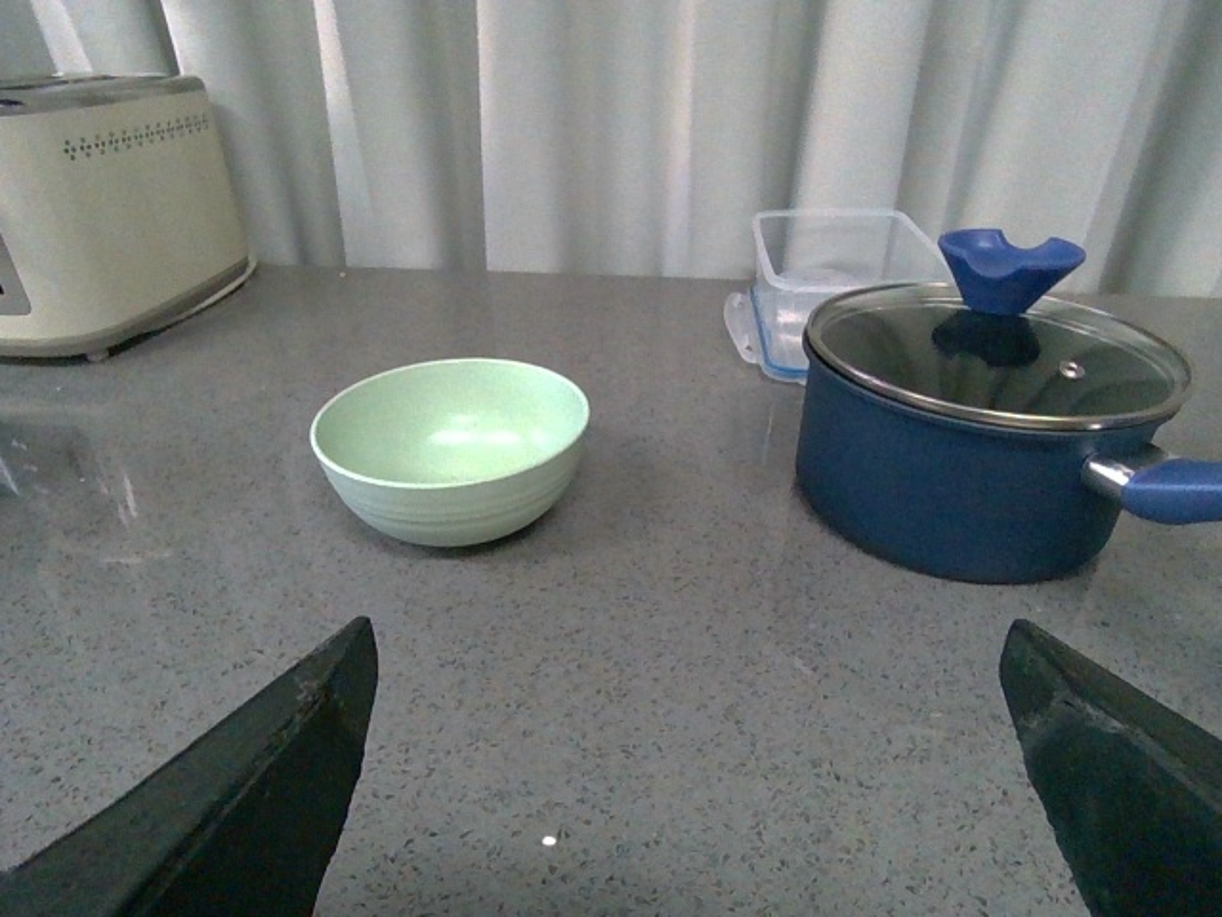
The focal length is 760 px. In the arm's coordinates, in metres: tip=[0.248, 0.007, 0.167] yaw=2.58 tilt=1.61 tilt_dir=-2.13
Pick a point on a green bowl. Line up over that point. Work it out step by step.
Green bowl: pixel (447, 453)
Where the gripper would land: below the image
Gap right in the image ≈ -0.107 m
Gap up in the image ≈ 0.305 m
Image right, in the arm's axes = (cos(yaw), sin(yaw)) = (cos(2.58), sin(2.58)) = (-0.846, 0.533)
Image up, in the arm's axes = (-sin(yaw), cos(yaw)) = (-0.533, -0.846)
Move = gap right * image right + gap up * image up = -0.107 * (-0.846, 0.533) + 0.305 * (-0.533, -0.846) = (-0.072, -0.315) m
Goal = tip + move = (0.248, 0.007) + (-0.072, -0.315) = (0.176, -0.308) m
Distance to move = sqrt((-0.072)^2 + (-0.315)^2) = 0.323 m
Lined up before moving (within 0.02 m)? 0.323 >= 0.02, so no
